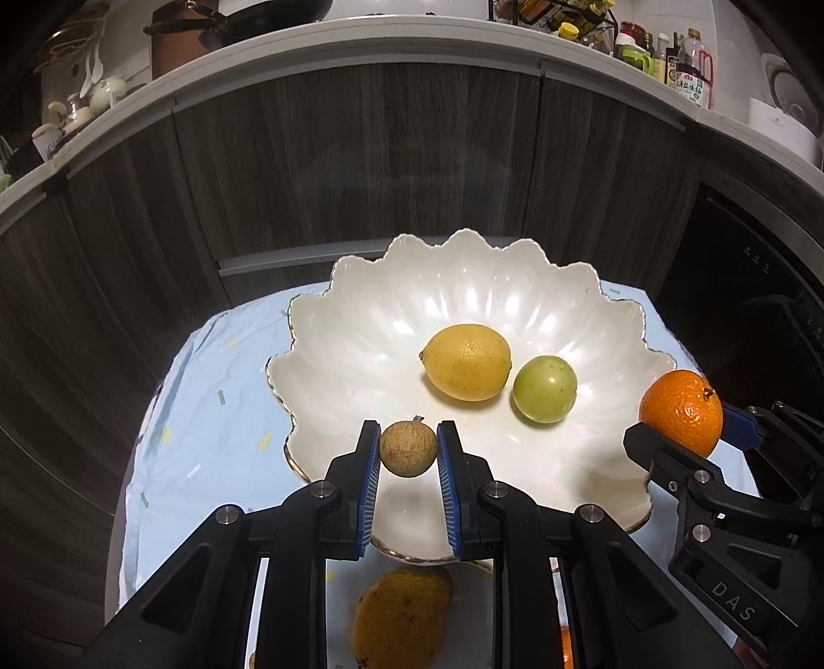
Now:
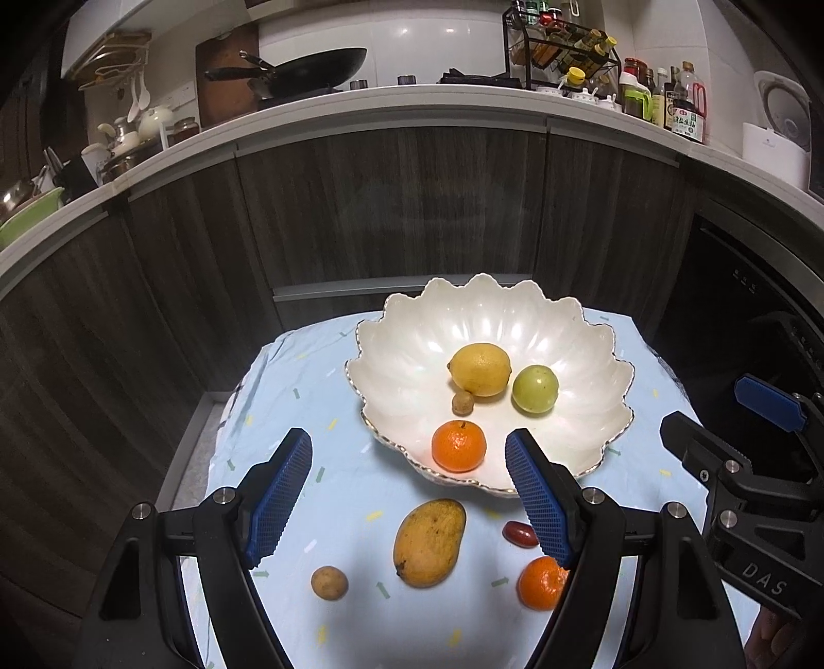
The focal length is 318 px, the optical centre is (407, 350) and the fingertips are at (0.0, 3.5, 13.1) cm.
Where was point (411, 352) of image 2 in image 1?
[369, 335]
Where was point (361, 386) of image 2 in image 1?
[290, 395]
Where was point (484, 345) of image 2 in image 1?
[472, 327]
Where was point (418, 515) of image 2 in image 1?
[383, 594]
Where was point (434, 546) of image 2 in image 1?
[408, 639]
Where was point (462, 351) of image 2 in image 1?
[441, 335]
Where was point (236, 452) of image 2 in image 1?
[151, 480]
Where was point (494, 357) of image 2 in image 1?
[488, 346]
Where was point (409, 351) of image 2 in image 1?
[367, 333]
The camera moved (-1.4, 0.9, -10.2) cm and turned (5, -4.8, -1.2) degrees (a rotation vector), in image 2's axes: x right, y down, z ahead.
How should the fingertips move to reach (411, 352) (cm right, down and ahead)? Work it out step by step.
Match in image 1: (369, 335)
Lens distortion: small
Without the rotation = (369, 335) rotated by (-5, 4.8, 1.2) degrees = (396, 362)
Shift in x = 396 - 411 = -15 px
Pixels from centre = 396 - 407 = -11 px
Depth = (focal length * move right - pixels from centre * move ahead) / shift = (318 * (-1.4) - (-11) * (-10.2)) / (-15) = (-445.2 - 112.2) / (-15) = -557.4 / (-15) = 37.2 cm
Right of the camera = (x - centre x) * depth / focal length = (411 - 407) * 37.2 / 318 = 0.5 cm
Down from the camera = (y - centre y) * depth / focal length = (352 - 350) * 37.2 / 318 = 0.2 cm
Offset = (right, down, depth) - fingertips = (0.5, 0.2, 37.2) - (0.0, 3.5, 13.1) = (0.5, -3.3, 24.1) cm
Between the fingers? no
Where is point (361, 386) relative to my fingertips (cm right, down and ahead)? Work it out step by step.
Match in image 1: (290, 395)
Lens distortion: too large to triangulate
Depth by eye ~ 28.5 cm
Right of the camera = (x - centre x) * depth / focal length = (361 - 407) * 28.5 / 318 = -4.1 cm
Down from the camera = (y - centre y) * depth / focal length = (386 - 350) * 28.5 / 318 = 3.2 cm
Offset = (right, down, depth) - fingertips = (-4.1, 3.2, 28.5) - (0.0, 3.5, 13.1) = (-4.1, -0.3, 15.4) cm
Between the fingers? no
